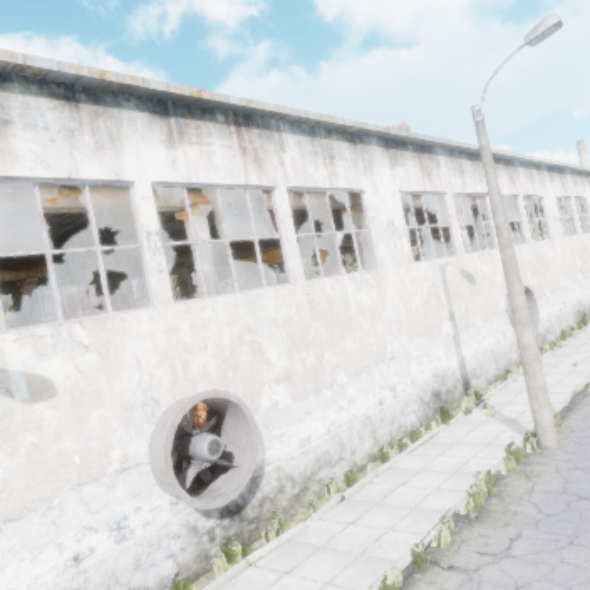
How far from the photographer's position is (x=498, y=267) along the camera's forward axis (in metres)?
23.6

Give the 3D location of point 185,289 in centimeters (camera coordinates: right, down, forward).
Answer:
(-594, -39, 3023)

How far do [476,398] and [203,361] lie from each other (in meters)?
11.5

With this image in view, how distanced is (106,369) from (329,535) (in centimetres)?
570

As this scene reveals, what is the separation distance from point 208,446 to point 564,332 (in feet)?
76.3

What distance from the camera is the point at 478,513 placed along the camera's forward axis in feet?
35.4

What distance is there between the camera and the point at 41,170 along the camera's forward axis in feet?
32.5

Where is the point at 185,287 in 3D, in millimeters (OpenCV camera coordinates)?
(-5941, -480, 30226)

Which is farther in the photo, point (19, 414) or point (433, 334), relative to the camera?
point (433, 334)

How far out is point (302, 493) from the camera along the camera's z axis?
13194 millimetres

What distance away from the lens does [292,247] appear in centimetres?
1422

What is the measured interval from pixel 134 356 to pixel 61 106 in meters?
4.91

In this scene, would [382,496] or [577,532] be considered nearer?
[577,532]

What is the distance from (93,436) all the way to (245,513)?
3917 mm

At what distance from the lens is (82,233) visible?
26.0 metres

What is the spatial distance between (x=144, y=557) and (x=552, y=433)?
974cm

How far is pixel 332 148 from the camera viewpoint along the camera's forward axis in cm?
1613

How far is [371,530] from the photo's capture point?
36.8 feet

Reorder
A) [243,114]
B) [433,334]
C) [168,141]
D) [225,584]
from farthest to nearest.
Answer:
1. [433,334]
2. [243,114]
3. [168,141]
4. [225,584]

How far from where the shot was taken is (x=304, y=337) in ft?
46.0

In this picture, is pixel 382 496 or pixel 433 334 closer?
pixel 382 496

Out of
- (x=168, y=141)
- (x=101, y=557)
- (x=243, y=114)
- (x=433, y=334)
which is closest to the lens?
(x=101, y=557)

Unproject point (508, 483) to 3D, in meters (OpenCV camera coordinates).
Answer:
(4.81, 4.20, 11.83)
